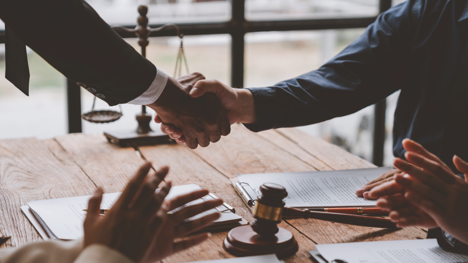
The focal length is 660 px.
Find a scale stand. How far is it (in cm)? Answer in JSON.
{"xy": [142, 118], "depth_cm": 148.8}
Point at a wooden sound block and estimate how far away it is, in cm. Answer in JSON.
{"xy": [259, 242], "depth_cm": 90.3}
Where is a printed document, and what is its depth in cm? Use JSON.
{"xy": [74, 215], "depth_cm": 98.8}
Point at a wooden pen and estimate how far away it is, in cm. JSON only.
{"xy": [353, 210], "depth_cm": 101.2}
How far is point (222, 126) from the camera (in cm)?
130.7
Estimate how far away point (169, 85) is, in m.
1.252
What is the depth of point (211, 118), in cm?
129.3
